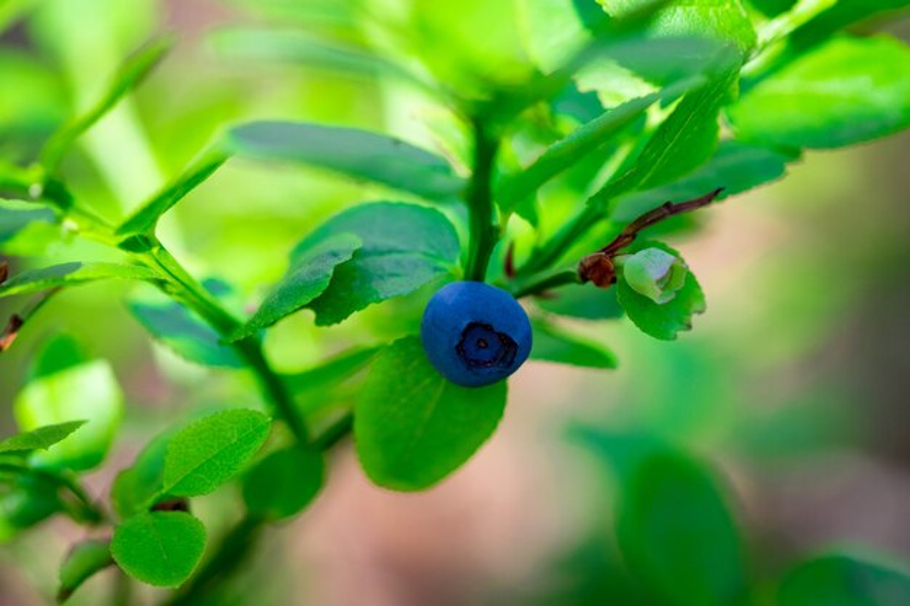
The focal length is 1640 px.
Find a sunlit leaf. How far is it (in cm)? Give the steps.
Position in the image: (383, 256)
Endpoints: (308, 304), (451, 224)
Apparent span = sqrt((451 - 308)^2 + (304 - 224)^2) = 164 px
True span: about 1.2 cm
Depth = focal length * true span / apparent span = 1640 * 1.2 / 164 = 12.0 cm
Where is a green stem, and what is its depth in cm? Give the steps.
Position in the image: (226, 330)
Endpoints: (151, 243), (308, 439)
Apparent span = sqrt((308 - 151)^2 + (439 - 243)^2) = 251 px
True span: about 1.9 cm
Depth = focal length * true span / apparent span = 1640 * 1.9 / 251 = 12.4 cm
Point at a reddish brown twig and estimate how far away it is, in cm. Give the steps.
Position in the image: (606, 255)
Endpoints: (579, 276), (723, 188)
Apparent span = sqrt((723 - 579)^2 + (276 - 188)^2) = 169 px
True span: about 1.2 cm
Depth = focal length * true span / apparent span = 1640 * 1.2 / 169 = 11.6 cm
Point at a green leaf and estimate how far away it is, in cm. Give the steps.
Position in the image: (349, 154)
Endpoints: (230, 131), (462, 180)
Apparent span = sqrt((462 - 230)^2 + (180 - 131)^2) = 237 px
True span: about 1.4 cm
Depth = focal length * true span / apparent span = 1640 * 1.4 / 237 = 9.7 cm
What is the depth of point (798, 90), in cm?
13.4
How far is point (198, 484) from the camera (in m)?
0.119
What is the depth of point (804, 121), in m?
0.131
